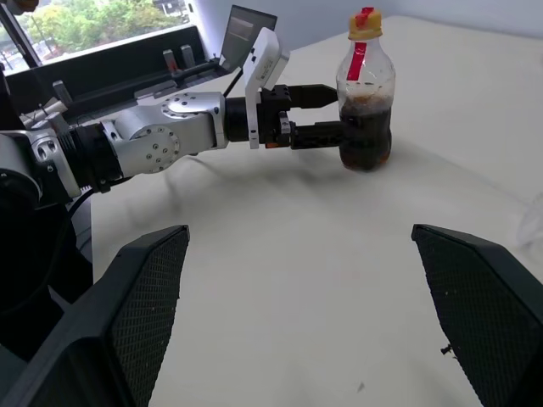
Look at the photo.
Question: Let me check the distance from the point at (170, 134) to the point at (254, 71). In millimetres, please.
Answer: 104 mm.

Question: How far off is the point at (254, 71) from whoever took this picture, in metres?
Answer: 0.315 m.

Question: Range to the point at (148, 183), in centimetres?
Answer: 46.4 cm.

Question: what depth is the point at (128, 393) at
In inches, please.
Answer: 2.5 in.

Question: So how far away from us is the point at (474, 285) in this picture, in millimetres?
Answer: 74 mm.

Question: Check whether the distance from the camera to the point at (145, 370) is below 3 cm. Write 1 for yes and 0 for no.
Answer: 0

